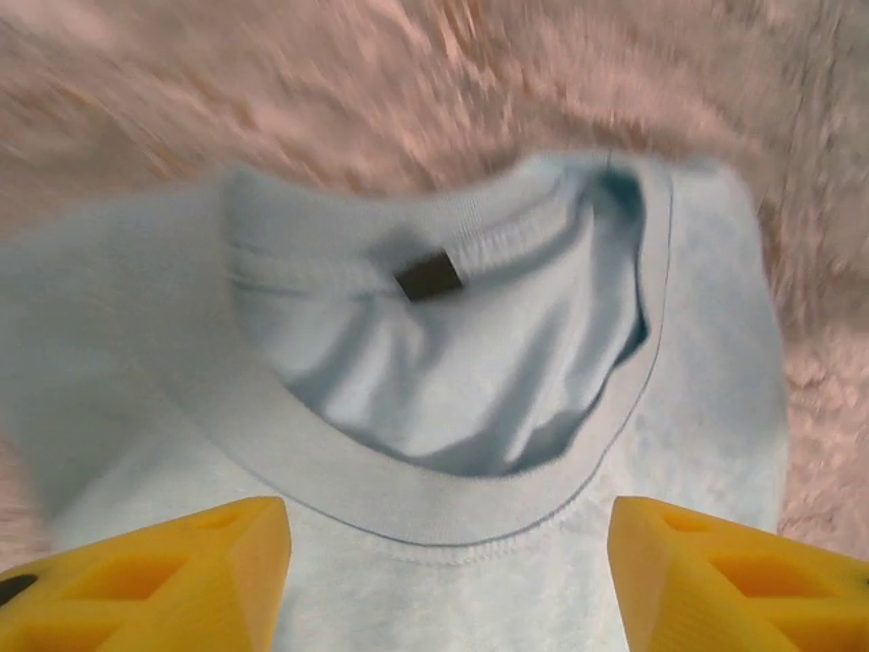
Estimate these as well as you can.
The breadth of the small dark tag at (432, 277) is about 16mm.
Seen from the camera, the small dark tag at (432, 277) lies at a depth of 153mm.
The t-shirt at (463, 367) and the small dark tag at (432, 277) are 28mm apart.
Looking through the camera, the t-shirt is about 156mm away.
